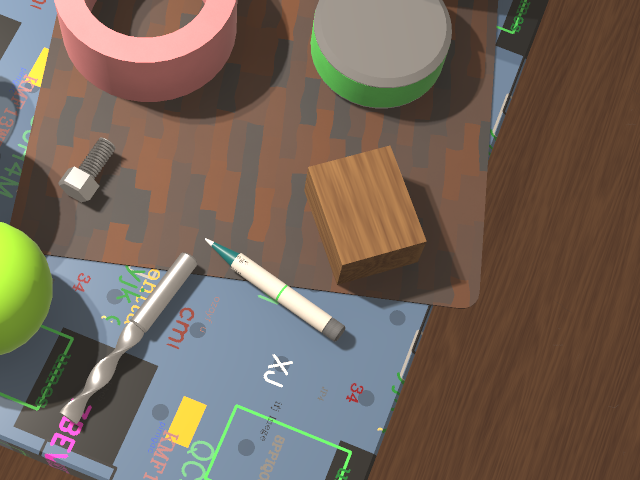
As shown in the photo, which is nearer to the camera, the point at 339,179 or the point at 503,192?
the point at 339,179

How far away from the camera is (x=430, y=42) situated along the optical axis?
0.732 metres

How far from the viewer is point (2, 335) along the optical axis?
0.632 m

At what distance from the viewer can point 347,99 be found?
2.452 feet

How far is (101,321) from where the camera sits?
69.0cm

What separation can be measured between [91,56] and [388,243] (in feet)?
0.675

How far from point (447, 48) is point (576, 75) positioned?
791mm

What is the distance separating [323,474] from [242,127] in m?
0.217

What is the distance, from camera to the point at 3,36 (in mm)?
752

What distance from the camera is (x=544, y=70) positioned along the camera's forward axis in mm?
1485

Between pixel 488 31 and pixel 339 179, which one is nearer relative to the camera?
pixel 339 179

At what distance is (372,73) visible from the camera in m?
0.721

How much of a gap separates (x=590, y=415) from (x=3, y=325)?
0.851 metres

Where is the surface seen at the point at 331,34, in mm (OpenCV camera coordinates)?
(7, -124, 729)

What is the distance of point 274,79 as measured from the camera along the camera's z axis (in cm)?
75.4

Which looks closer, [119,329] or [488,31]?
[119,329]

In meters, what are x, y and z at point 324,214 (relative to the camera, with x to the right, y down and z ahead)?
(0.003, -0.014, 0.687)
